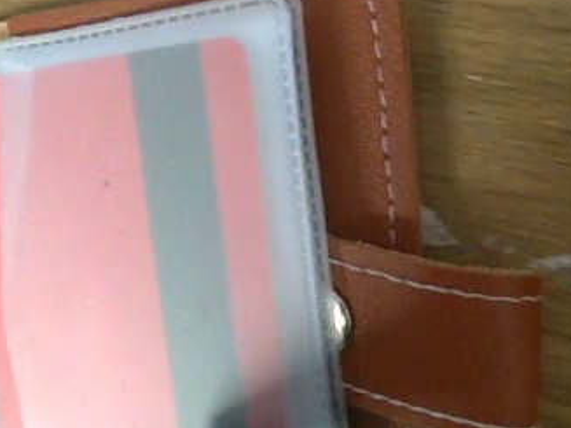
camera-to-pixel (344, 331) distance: 86 millimeters
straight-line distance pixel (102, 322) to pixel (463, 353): 54 millimeters
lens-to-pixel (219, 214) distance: 92 millimeters
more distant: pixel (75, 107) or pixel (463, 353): Pixel (75, 107)
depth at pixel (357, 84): 86 millimeters
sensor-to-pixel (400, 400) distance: 84 millimeters
